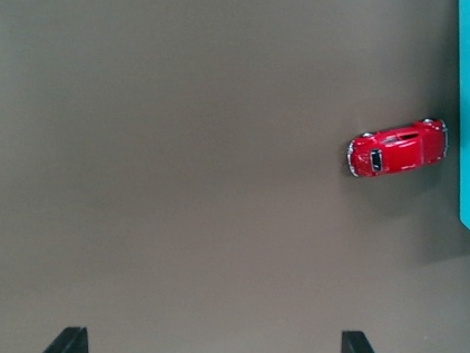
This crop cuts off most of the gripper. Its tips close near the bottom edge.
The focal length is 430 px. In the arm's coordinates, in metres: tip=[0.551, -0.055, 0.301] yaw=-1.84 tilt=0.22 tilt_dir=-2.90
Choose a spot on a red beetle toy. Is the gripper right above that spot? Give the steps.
Red beetle toy: at (413, 146)
Going straight down, the gripper lands at: (201, 152)
Offset right in the picture ≈ 0.220 m
Offset up in the picture ≈ 0.005 m
Picture right, in the arm's axes = (cos(yaw), sin(yaw)) = (cos(-1.84), sin(-1.84)) = (-0.266, -0.964)
Picture up, in the arm's axes = (-sin(yaw), cos(yaw)) = (0.964, -0.266)
Move = offset right × picture right + offset up × picture up = 0.220 × (-0.266, -0.964) + 0.005 × (0.964, -0.266) = (-0.054, -0.213) m
Goal = tip + move = (0.551, -0.055) + (-0.054, -0.213) = (0.497, -0.268) m
Length of the move = √((-0.054)² + (-0.213)²) = 0.220 m
Lined up (within 0.02 m)? 0.220 ≥ 0.02, so no
